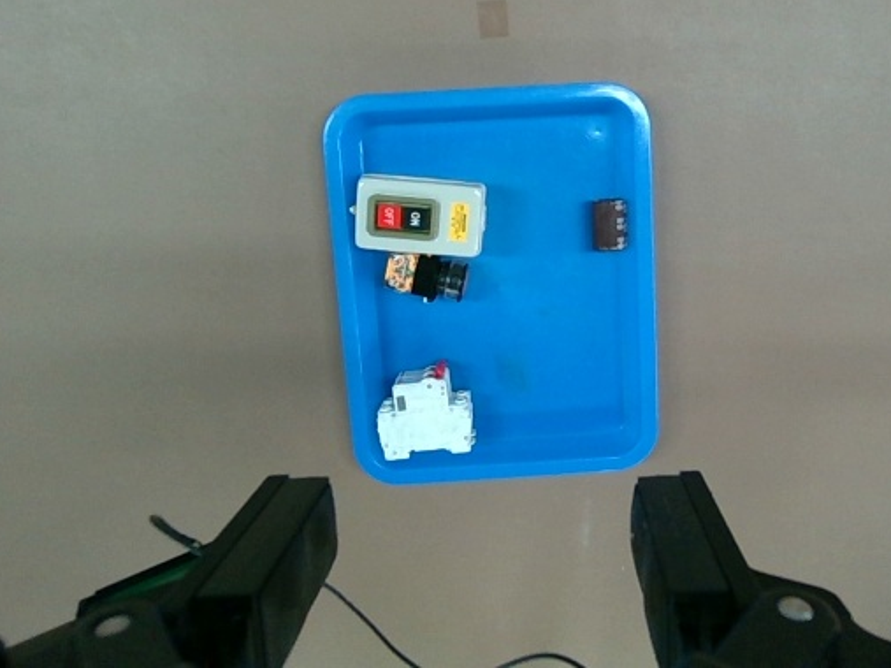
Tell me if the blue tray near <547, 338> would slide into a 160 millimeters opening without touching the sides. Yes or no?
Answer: no
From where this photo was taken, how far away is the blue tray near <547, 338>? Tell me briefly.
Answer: The blue tray near <547, 338> appears at a camera distance of 0.605 meters.
